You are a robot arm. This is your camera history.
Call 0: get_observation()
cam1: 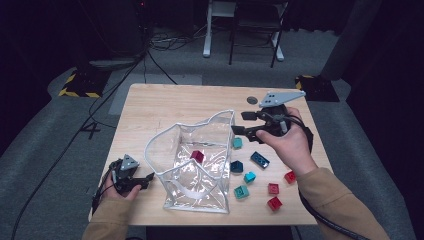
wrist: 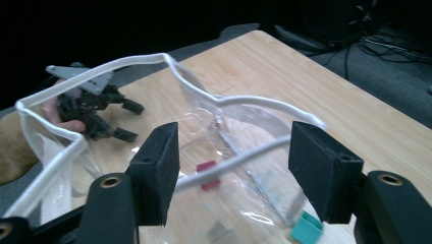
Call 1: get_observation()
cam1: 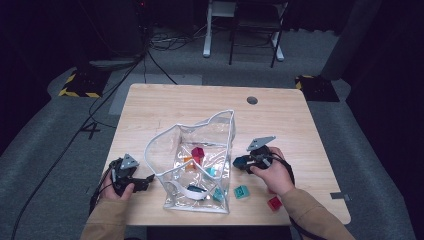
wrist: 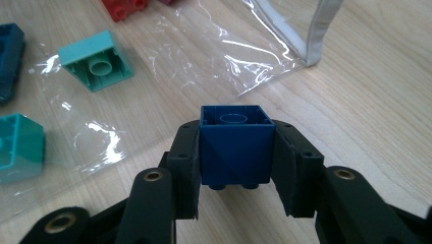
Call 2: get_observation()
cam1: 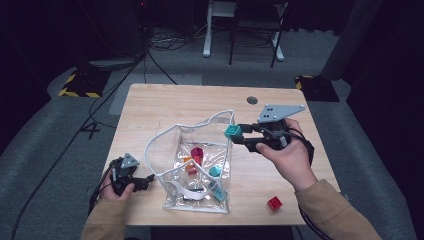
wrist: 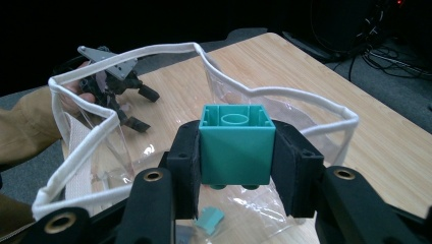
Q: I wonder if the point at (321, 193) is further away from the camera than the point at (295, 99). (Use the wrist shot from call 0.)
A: No.
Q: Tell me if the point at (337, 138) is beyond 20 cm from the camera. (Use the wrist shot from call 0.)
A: Yes.
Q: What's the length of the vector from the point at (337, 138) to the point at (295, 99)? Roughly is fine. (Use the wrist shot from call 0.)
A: Looks like 12 cm.
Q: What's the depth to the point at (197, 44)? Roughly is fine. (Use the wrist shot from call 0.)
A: It's about 158 cm away.
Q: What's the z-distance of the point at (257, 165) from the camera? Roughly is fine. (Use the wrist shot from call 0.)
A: 37 cm or so.
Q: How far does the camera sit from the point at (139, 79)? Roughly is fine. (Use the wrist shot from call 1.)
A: That's 15 cm.
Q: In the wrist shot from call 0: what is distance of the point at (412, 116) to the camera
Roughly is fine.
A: It's roughly 121 cm from the lens.
